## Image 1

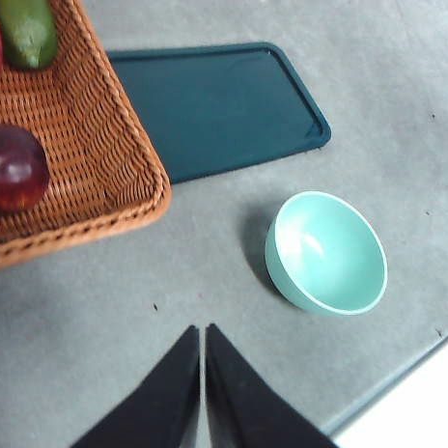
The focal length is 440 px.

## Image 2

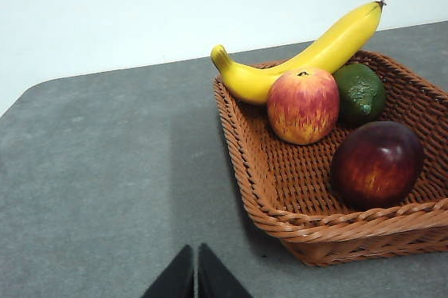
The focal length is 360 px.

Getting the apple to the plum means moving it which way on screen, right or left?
right
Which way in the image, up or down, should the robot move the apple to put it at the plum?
down
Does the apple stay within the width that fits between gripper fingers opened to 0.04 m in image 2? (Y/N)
N
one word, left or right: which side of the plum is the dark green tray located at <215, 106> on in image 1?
right
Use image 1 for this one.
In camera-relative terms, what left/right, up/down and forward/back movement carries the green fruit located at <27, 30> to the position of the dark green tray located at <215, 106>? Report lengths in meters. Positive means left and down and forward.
[-0.163, 0.027, 0.128]
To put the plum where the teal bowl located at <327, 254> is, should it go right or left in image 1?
right
